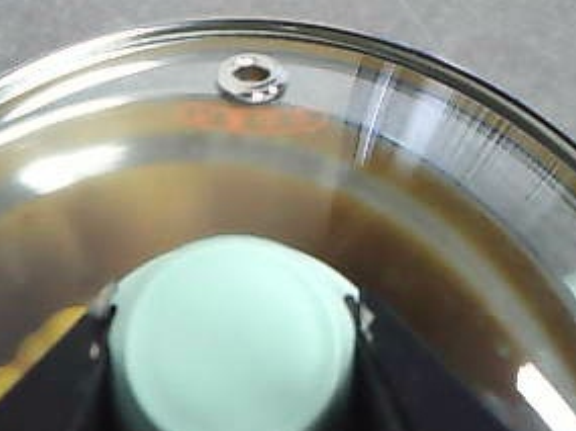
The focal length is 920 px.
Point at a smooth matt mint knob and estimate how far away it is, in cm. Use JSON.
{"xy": [233, 326], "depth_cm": 10.5}
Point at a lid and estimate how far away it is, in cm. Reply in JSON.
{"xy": [346, 150], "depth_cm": 17.1}
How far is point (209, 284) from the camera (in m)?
0.108
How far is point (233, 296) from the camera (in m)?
0.107
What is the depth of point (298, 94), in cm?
17.5
